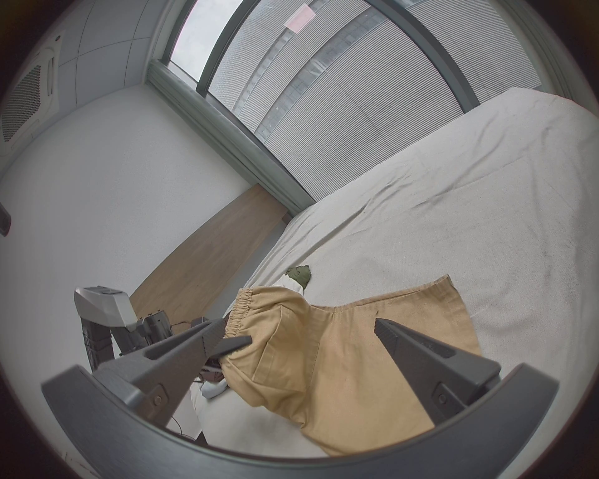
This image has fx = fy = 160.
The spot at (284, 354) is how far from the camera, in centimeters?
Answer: 21.7cm.
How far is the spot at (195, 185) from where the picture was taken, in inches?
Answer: 43.4in.
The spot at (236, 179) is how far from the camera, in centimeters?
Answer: 137.2cm.
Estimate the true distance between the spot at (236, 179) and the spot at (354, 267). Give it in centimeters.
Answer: 135.7cm.
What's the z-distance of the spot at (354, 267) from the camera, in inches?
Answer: 15.8in.
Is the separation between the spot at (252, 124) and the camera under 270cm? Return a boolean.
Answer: True
